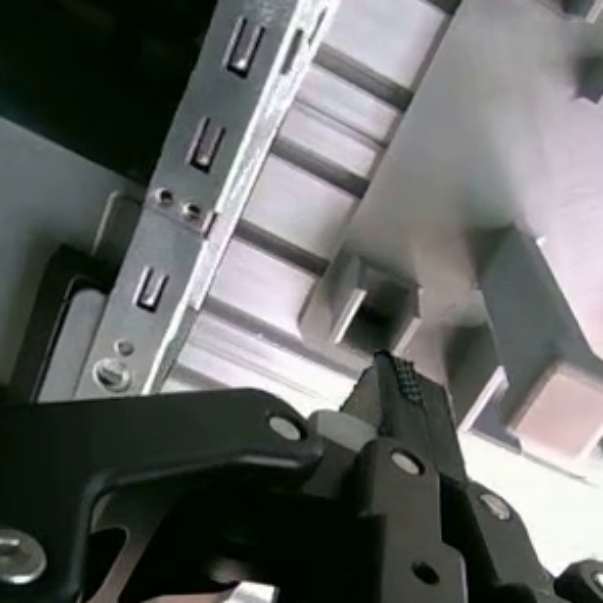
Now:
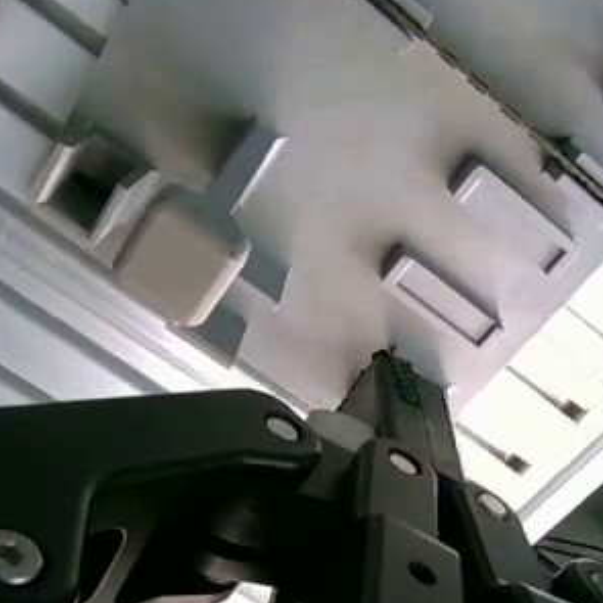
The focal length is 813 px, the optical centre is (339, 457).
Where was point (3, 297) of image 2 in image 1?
hidden
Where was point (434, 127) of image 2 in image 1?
out of view
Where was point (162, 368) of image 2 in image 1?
hidden
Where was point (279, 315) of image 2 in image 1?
hidden
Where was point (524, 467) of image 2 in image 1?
out of view
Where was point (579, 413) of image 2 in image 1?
out of view
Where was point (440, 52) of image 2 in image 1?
out of view
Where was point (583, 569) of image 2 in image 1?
on the gripper
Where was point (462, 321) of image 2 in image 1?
out of view
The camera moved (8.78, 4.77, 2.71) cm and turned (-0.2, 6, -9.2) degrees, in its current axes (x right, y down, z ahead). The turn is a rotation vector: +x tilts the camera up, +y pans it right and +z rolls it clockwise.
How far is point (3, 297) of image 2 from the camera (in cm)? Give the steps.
Match in image 1: hidden, so can't triangulate
Depth ≈ 38.0 cm
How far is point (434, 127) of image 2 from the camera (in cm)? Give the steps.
Match in image 1: out of view, so can't triangulate
Depth ≈ 32.8 cm
